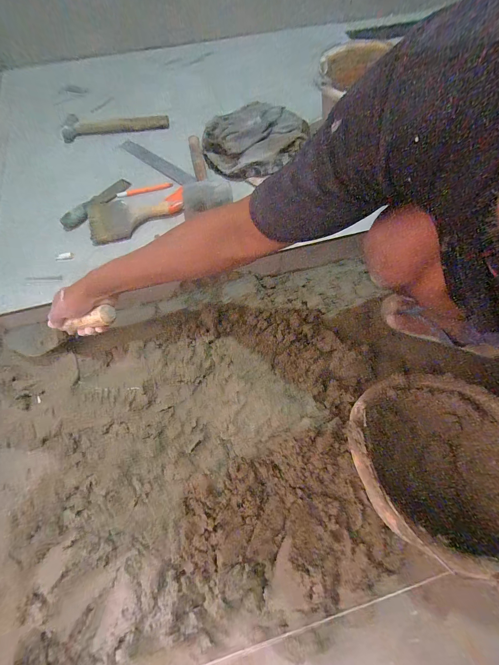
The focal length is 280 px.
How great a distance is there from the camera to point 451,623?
43.2 cm

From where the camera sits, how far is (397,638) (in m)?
0.424

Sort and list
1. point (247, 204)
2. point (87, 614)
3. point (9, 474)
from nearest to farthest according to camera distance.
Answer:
point (247, 204) → point (87, 614) → point (9, 474)

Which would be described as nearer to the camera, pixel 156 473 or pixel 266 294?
pixel 156 473

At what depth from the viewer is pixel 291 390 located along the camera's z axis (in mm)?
530

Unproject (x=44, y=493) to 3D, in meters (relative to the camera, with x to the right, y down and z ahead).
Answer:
(-0.345, 0.272, 0.466)

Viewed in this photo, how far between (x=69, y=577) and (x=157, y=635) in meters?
0.156

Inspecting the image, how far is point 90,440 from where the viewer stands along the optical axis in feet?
1.623

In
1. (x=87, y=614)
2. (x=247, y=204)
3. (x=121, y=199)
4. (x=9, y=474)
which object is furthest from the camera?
(x=121, y=199)

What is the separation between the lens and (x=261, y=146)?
65.6cm

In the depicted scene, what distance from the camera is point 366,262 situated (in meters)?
0.678

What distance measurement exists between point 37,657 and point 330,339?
66.6cm

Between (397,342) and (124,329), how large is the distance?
563 millimetres

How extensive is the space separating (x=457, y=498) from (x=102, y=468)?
20.98 inches

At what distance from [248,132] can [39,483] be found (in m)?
0.835

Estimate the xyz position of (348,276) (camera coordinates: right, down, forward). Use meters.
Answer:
(0.241, -0.136, 0.671)

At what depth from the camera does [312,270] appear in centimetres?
68.1

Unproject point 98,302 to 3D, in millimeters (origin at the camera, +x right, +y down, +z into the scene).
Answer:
(-239, -47, 438)

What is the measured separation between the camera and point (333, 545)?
439mm

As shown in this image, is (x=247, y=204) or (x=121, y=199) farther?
(x=121, y=199)

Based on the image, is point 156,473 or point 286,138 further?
point 286,138

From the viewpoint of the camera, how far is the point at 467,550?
29.1 cm

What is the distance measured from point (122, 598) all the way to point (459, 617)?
522mm
